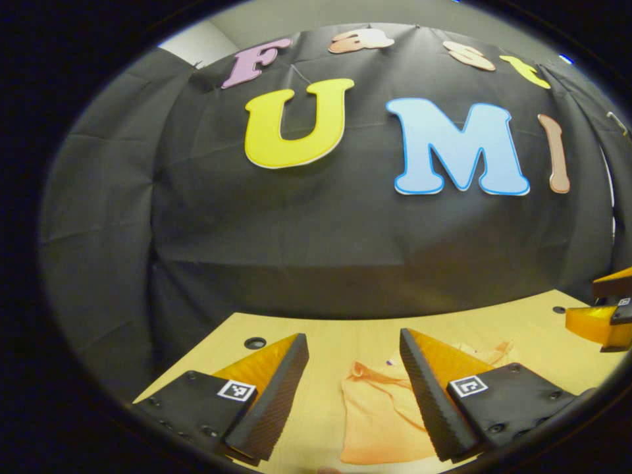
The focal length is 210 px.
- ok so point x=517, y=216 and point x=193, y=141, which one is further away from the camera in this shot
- point x=193, y=141
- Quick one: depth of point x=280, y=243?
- Depth: 55.8 centimeters.
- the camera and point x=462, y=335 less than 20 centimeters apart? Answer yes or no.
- no
